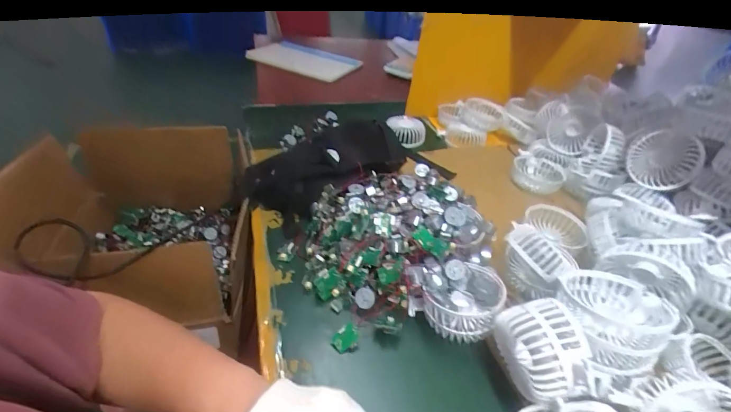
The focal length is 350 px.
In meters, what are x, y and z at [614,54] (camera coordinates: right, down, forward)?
(0.746, -0.452, 1.052)

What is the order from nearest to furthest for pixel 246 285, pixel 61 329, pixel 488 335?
pixel 61 329 → pixel 488 335 → pixel 246 285

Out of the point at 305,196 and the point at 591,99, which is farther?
the point at 591,99

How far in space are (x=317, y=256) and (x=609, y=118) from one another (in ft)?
2.22

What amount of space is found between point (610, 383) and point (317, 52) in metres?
1.20

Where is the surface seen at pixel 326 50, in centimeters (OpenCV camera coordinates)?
(-12.0, -47.9, 108.4)

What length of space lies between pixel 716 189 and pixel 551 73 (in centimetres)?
59.0

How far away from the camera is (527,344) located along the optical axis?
1.031 ft

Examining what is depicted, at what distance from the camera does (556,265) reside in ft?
1.32

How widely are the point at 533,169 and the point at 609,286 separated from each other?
35.5 cm

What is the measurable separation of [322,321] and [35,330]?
9.86 inches

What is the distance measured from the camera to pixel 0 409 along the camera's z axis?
7.30 inches

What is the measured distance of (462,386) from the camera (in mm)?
369

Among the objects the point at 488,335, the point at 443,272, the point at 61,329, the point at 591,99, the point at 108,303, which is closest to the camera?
the point at 61,329

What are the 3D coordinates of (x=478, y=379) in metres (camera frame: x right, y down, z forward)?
(0.119, 0.183, 0.370)

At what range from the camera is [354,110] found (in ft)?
2.62

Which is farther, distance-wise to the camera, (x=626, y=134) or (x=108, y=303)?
(x=626, y=134)

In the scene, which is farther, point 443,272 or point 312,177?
point 312,177

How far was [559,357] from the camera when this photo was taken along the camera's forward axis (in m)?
0.30

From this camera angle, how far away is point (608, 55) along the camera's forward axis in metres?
1.04

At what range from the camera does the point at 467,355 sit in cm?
38.7

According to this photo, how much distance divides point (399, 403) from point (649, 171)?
527mm

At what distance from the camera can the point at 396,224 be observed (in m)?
0.45
